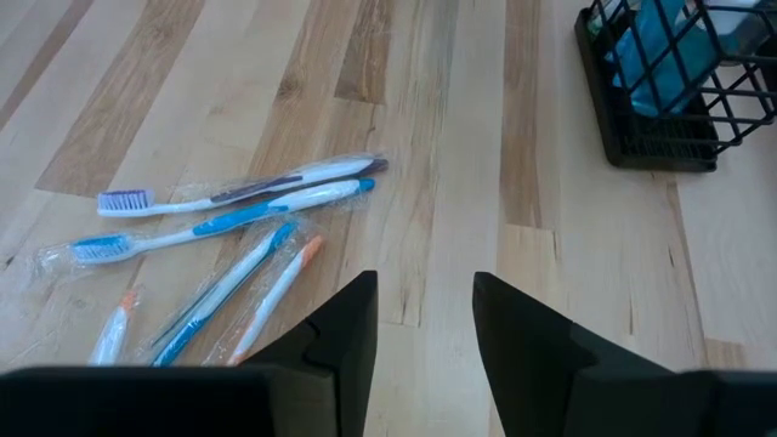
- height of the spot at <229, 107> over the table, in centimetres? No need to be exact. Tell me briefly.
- Measured up from the table, the spot at <229, 107> is at 0 cm.
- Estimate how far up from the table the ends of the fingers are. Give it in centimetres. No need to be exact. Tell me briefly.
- To bring its tips level with the table, the hand must descend 13 cm.
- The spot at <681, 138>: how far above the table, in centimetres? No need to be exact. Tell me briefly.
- Relative to the table, the height of the spot at <681, 138> is 2 cm.
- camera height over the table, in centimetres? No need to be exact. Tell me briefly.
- The lens's height over the table is 24 cm.
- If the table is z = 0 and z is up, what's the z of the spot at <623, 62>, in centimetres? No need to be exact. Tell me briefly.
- Relative to the table, the height of the spot at <623, 62> is 4 cm.
